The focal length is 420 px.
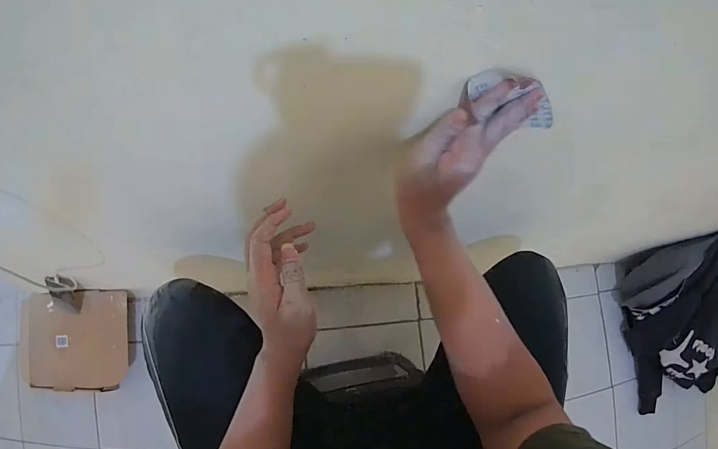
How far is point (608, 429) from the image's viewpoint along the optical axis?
99.6cm

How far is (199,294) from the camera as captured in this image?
56.4 centimetres

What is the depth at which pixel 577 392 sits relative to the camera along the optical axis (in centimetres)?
107.5

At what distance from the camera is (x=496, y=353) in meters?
0.382

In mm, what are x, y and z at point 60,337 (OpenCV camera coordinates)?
(-752, 270, 835)

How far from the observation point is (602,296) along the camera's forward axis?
1.091m

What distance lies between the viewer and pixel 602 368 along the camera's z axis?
1.052 m

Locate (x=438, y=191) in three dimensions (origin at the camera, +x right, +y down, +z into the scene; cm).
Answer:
(7.4, -3.1, 38.6)

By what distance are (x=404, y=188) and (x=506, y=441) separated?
269mm

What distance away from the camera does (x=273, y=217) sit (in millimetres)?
413

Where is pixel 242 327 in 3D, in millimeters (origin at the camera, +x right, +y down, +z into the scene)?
(-155, 135, 531)

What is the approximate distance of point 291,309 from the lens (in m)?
0.388

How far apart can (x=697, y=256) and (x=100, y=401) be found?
163.4 centimetres

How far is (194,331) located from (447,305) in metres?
0.336

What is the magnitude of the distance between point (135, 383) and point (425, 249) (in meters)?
0.893

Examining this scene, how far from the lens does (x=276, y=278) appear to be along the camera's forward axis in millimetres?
400

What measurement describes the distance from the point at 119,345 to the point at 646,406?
4.937 ft
